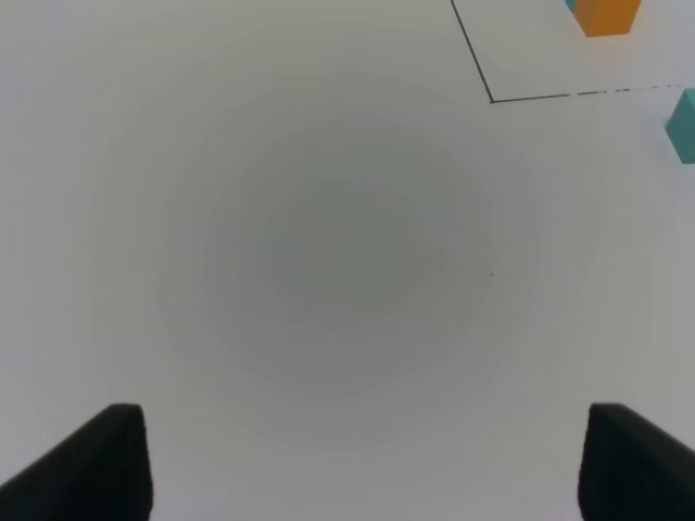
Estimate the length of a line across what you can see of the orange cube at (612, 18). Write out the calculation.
True size: about 5.0 cm
Edges: (576, 18), (634, 18)
Size in pixels = 634 - 576 = 58 px
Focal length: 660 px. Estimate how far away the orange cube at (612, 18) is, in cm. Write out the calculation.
Depth = focal length * true size / size in pixels = 660 * 5.0 / 58 = 56.9 cm
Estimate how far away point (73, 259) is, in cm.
43.0
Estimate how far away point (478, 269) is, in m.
0.433
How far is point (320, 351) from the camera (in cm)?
39.2
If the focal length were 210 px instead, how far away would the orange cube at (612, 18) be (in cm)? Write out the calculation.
Depth = focal length * true size / size in pixels = 210 * 5.0 / 58 = 18.1 cm
